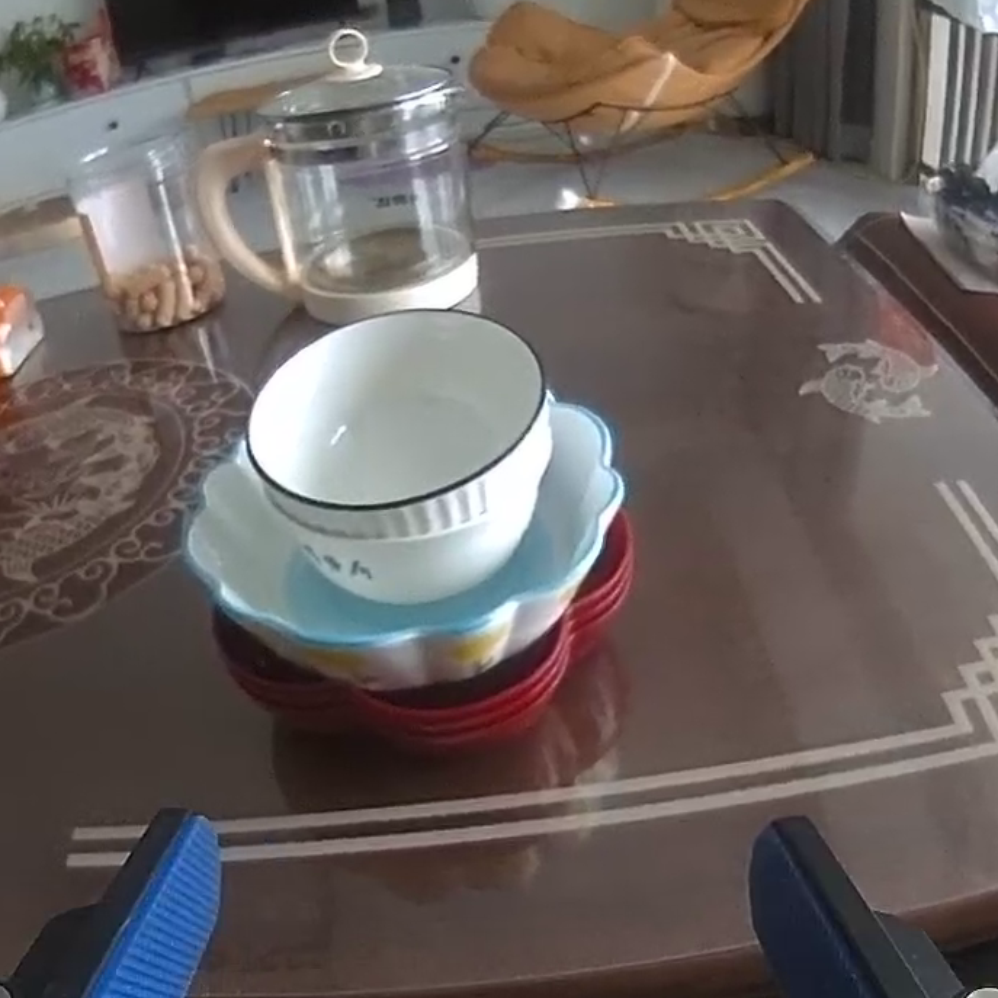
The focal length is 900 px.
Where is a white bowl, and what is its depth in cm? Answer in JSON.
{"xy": [408, 423], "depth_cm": 35.9}
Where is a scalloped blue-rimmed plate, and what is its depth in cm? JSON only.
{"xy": [238, 548], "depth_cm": 34.9}
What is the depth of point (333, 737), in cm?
38.3
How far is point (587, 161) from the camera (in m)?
2.257
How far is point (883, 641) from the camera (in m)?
0.386
